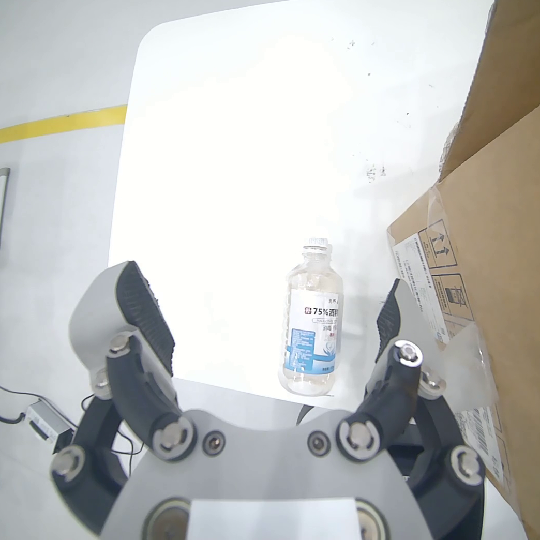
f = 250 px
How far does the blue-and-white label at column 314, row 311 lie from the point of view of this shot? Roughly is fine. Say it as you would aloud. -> two hundred sixty-nine millimetres
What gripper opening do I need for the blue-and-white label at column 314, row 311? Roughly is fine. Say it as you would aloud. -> fifty-three millimetres
